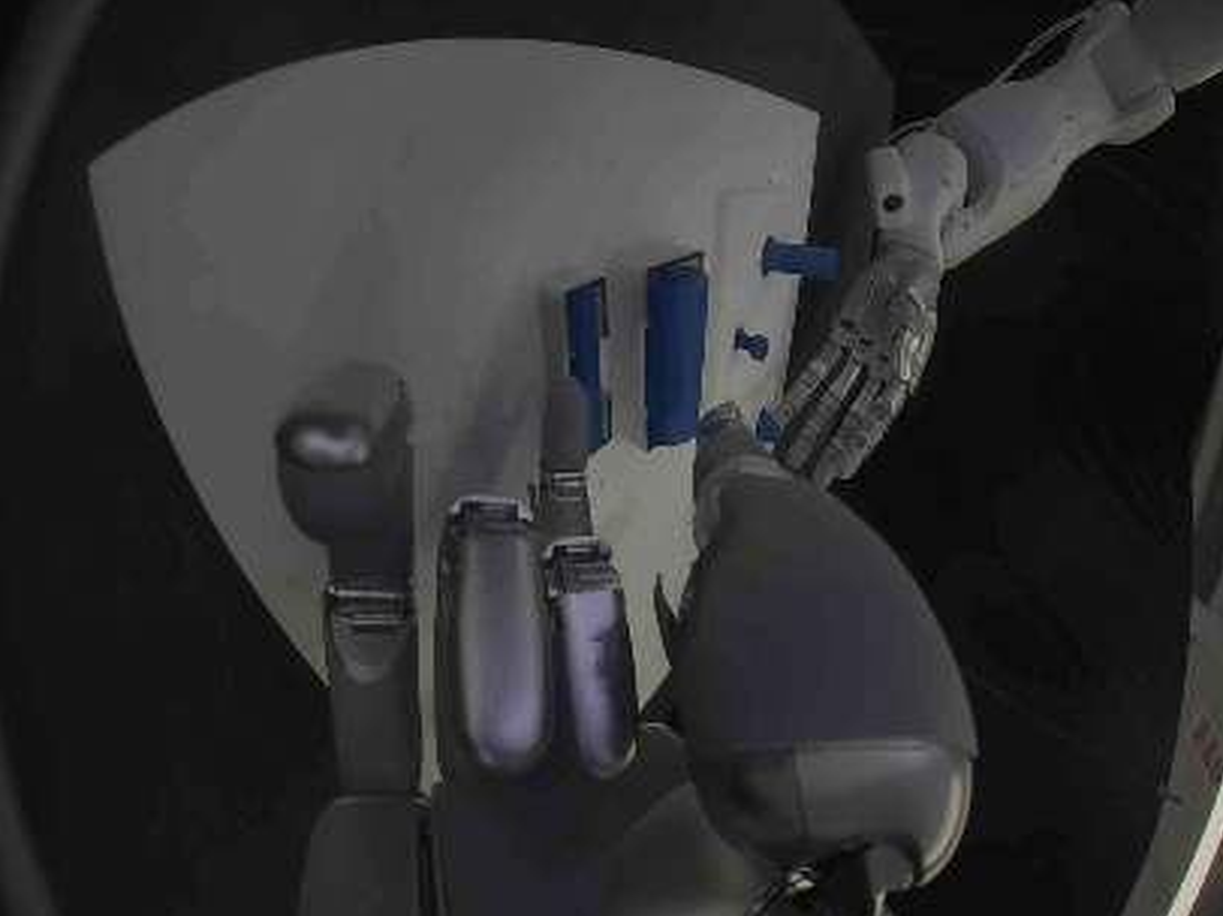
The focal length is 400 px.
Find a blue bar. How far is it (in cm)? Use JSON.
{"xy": [676, 293], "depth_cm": 18.0}
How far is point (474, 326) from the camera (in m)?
0.14
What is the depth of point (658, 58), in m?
0.14
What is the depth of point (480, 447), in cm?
15.7
